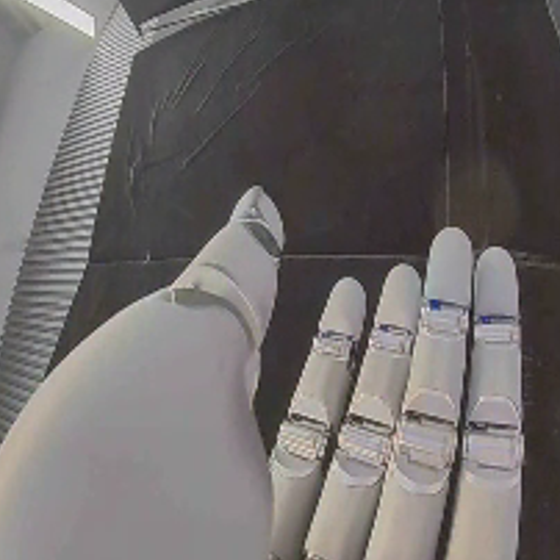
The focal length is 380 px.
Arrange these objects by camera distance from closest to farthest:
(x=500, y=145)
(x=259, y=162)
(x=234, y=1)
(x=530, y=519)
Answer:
(x=530, y=519), (x=500, y=145), (x=259, y=162), (x=234, y=1)

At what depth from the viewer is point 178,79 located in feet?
4.111

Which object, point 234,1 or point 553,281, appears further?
point 234,1

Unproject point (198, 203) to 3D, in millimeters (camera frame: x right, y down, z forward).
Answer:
(-222, -171, 1019)

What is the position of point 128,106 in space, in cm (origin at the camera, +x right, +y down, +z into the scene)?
(-56.1, -55.1, 133.2)

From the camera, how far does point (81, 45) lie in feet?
5.836

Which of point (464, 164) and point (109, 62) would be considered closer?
point (464, 164)

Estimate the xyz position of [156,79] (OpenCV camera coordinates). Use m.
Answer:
(-0.445, -0.622, 1.316)

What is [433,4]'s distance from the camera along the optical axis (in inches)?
36.93

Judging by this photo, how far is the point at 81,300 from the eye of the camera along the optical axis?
3.573 ft

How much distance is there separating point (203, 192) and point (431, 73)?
2.103 ft

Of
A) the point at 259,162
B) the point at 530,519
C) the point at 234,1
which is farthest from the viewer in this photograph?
the point at 234,1

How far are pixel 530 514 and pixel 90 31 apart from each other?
96.04 inches

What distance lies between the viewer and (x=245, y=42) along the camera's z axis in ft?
3.873

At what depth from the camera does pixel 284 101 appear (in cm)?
102.0

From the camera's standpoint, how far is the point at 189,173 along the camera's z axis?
107.0 centimetres

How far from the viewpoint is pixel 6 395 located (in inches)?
43.86

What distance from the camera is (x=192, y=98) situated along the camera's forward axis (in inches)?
46.52

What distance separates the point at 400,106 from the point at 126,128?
954 mm

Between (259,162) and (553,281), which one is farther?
(259,162)

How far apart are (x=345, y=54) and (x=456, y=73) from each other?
1.008ft

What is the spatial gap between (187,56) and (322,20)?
0.505m

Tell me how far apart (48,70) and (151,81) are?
3.304 feet
